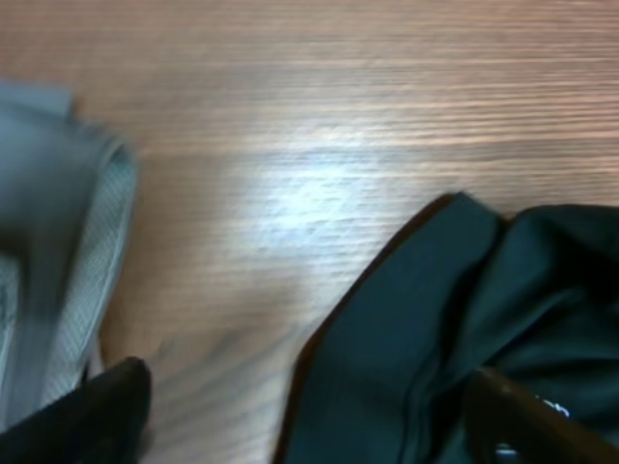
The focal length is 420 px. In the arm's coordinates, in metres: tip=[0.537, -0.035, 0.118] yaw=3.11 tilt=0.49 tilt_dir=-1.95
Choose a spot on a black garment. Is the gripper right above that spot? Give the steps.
Black garment: pixel (565, 295)
Going straight down, the gripper lands at: (266, 298)
Gap right in the image ≈ 0.152 m
Gap up in the image ≈ 0.003 m
Image right, in the arm's axes = (cos(yaw), sin(yaw)) = (cos(3.11), sin(3.11)) = (-1.000, 0.032)
Image up, in the arm's axes = (-sin(yaw), cos(yaw)) = (-0.032, -1.000)
Move = gap right * image right + gap up * image up = 0.152 * (-1.000, 0.032) + 0.003 * (-0.032, -1.000) = (-0.152, 0.002) m
Goal = tip + move = (0.537, -0.035) + (-0.152, 0.002) = (0.385, -0.033) m
Distance to move = sqrt((-0.152)^2 + 0.002^2) = 0.152 m
Lined up (within 0.02 m)? 0.152 >= 0.02, so no
